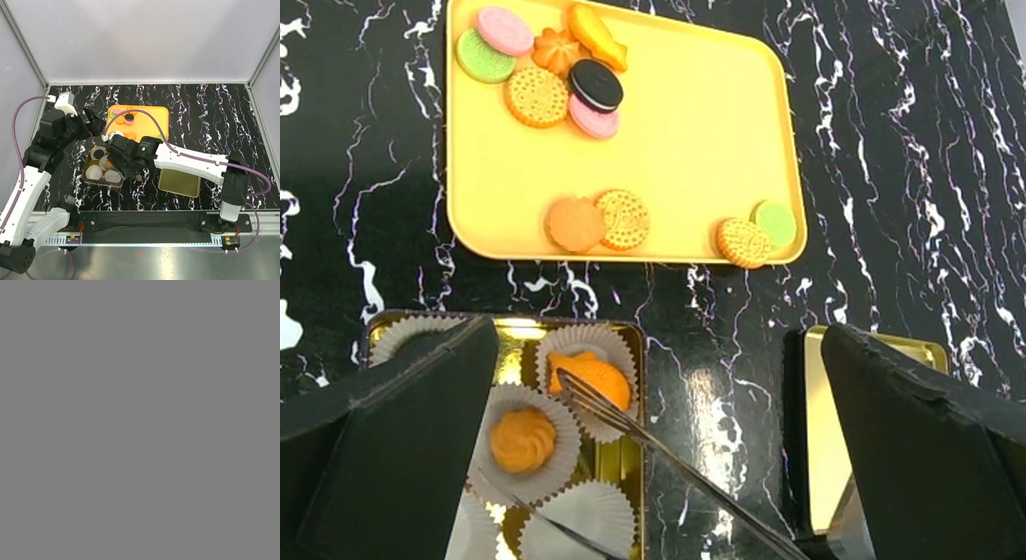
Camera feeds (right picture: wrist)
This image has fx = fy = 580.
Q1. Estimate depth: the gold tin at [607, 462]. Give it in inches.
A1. Around 15.2 in.

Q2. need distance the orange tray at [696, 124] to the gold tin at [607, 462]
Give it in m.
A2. approx 0.292 m

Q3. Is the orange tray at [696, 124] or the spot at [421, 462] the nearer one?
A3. Looks like the spot at [421, 462].

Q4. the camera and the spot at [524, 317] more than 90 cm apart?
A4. no

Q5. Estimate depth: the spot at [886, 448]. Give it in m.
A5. The spot at [886, 448] sits about 0.111 m away.

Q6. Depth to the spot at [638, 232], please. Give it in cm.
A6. Maybe 44.6 cm.

